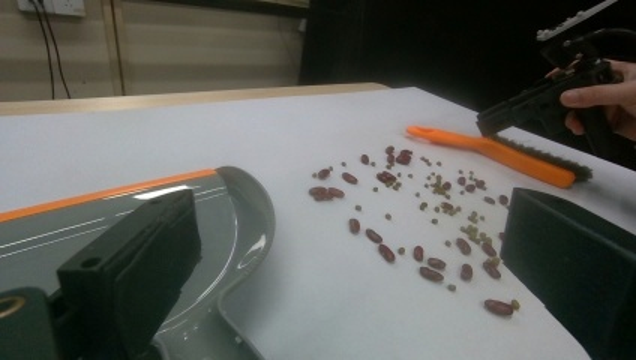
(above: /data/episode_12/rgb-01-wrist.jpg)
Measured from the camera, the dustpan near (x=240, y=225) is 229 millimetres away.
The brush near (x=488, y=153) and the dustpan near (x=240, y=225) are 349 millimetres apart.
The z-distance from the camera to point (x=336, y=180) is 308 millimetres.
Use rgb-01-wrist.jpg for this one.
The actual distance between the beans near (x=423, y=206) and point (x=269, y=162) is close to 149 millimetres.
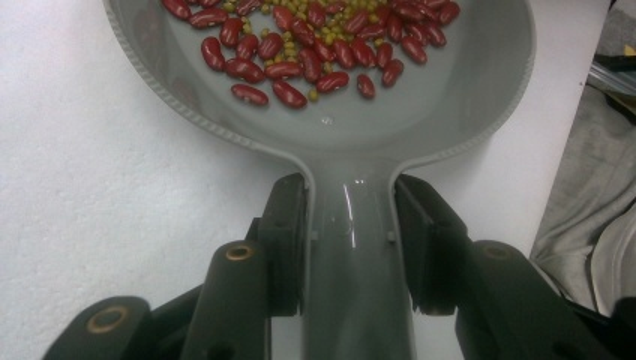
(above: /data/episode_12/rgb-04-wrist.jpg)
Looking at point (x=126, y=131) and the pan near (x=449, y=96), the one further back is the pan near (x=449, y=96).
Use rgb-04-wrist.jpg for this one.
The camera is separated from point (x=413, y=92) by 151 millimetres.
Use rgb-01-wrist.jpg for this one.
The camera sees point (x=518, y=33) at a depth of 796 millimetres.
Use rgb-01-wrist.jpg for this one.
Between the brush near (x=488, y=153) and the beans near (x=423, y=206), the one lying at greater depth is the brush.
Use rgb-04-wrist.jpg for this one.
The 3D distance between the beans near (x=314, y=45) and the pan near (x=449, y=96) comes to 67 millimetres.
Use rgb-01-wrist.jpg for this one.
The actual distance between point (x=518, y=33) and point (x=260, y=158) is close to 806 millimetres.
